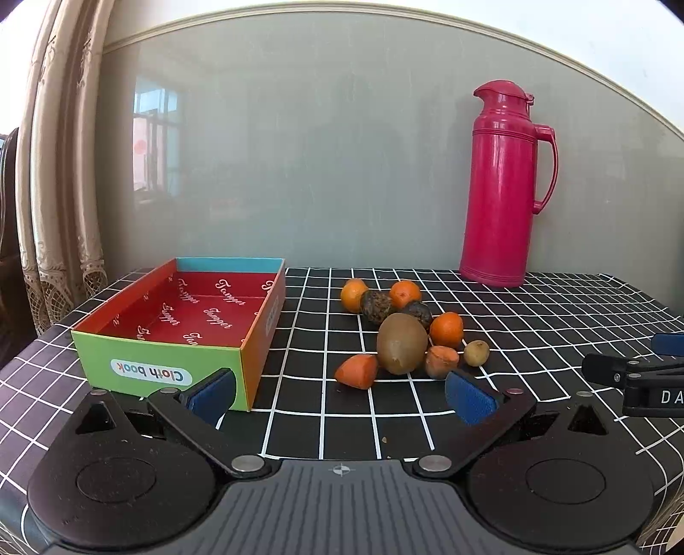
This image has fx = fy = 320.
**Suppose the tall pink thermos jug gets flicked horizontally so it crosses the whole picture before leaving. Does it go right or left?**
left

**Suppose someone stood far beyond both objects, looking straight back toward the camera. Which would be farther from them, the tall pink thermos jug or the kiwi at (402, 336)?**
the kiwi

**Compared with panning right, does panning the camera left carry more or less chance of the tall pink thermos jug blocking the middle of the view?**
less

